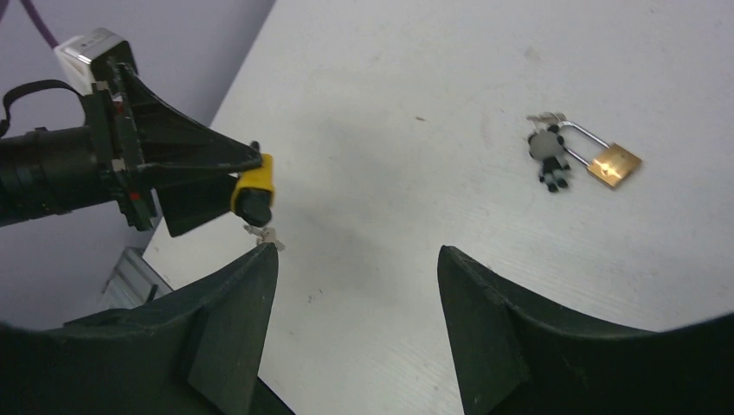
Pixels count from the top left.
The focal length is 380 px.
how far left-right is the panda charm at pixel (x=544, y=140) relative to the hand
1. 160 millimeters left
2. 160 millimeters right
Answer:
2. 160 millimeters right
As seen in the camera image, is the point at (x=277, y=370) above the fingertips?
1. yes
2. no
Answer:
2. no
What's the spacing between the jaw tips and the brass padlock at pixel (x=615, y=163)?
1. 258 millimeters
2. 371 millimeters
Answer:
1. 258 millimeters
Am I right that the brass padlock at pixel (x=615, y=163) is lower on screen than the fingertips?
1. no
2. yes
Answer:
1. no
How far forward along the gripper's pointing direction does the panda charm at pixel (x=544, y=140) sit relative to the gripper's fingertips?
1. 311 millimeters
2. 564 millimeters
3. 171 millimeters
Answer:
3. 171 millimeters
